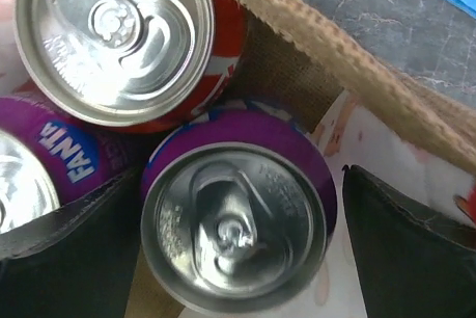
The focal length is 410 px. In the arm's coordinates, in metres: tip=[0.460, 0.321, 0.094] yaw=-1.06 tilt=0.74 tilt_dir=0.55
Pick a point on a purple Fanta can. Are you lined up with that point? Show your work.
Purple Fanta can: pixel (239, 222)
Where the gripper would land if lowered vertically: (243, 179)
Error right in the picture ≈ 0.000 m
Error up in the picture ≈ -0.002 m
Picture right, in the arm's axes = (cos(yaw), sin(yaw)) = (cos(-1.06), sin(-1.06)) = (0.489, -0.872)
Picture up, in the arm's axes = (-sin(yaw), cos(yaw)) = (0.872, 0.489)
Move = error right * picture right + error up * picture up = 0.000 * (0.489, -0.872) + (-0.002) * (0.872, 0.489) = (-0.002, -0.001) m
Goal = tip + move = (0.460, 0.321) + (-0.002, -0.001) = (0.458, 0.320) m
Length of the move = sqrt((-0.002)^2 + (-0.001)^2) = 0.002 m
Lined up (within 0.02 m)? 0.002 < 0.02, so yes
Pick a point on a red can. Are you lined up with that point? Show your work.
Red can: pixel (130, 35)
Where the gripper would land if lowered vertically: (243, 179)
Error right in the picture ≈ -0.028 m
Error up in the picture ≈ 0.049 m
Picture right, in the arm's axes = (cos(yaw), sin(yaw)) = (cos(-1.06), sin(-1.06)) = (0.489, -0.872)
Picture up, in the arm's axes = (-sin(yaw), cos(yaw)) = (0.872, 0.489)
Move = error right * picture right + error up * picture up = -0.028 * (0.489, -0.872) + 0.049 * (0.872, 0.489) = (0.029, 0.048) m
Goal = tip + move = (0.460, 0.321) + (0.029, 0.048) = (0.489, 0.369) m
Length of the move = sqrt(0.029^2 + 0.048^2) = 0.056 m
Lined up (within 0.02 m)? 0.056 >= 0.02, so no
